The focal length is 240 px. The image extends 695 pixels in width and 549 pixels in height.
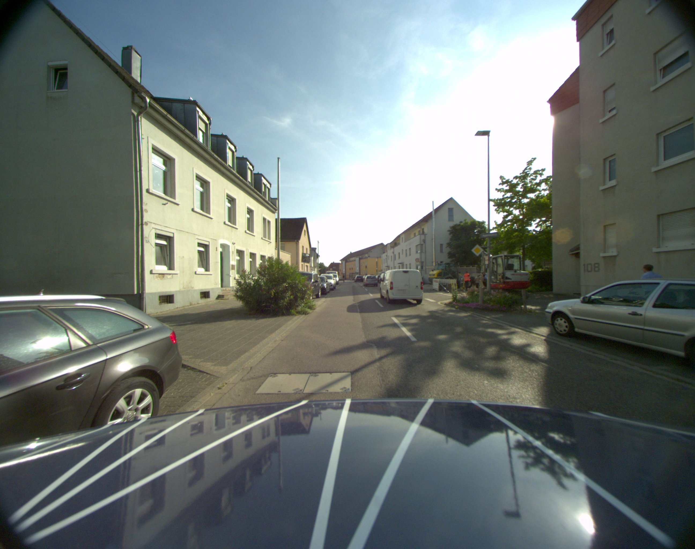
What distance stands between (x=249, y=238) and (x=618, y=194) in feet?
64.0

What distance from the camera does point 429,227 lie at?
38.4 m

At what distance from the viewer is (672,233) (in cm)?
794

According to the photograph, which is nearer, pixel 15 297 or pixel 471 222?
pixel 15 297

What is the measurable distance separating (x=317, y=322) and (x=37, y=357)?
23.6ft

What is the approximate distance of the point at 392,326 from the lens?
8.20 m

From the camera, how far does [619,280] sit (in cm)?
943

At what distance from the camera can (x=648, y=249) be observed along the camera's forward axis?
334 inches

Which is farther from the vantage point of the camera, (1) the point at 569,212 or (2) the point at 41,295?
(1) the point at 569,212

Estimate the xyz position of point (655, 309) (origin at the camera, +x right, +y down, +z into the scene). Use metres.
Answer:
(5.14, 0.54, 4.09)

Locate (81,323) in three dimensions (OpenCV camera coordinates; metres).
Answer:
(-2.29, 0.40, 2.09)

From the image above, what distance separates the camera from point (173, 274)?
10.2 metres

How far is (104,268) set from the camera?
8.39 meters

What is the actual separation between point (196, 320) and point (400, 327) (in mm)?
7236

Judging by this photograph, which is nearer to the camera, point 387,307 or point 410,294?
point 410,294

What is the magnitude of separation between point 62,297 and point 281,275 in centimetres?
734

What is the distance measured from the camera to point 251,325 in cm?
808

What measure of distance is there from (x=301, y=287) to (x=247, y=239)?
9450 mm

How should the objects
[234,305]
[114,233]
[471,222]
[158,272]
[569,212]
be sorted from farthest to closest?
1. [471,222]
2. [569,212]
3. [234,305]
4. [158,272]
5. [114,233]

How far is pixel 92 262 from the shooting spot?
8.40 metres

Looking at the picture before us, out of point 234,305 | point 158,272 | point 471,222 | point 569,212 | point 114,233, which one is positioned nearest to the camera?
point 114,233

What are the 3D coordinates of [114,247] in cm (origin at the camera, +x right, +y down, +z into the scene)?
(-805, -104, 840)

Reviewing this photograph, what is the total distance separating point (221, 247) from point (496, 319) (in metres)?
14.7
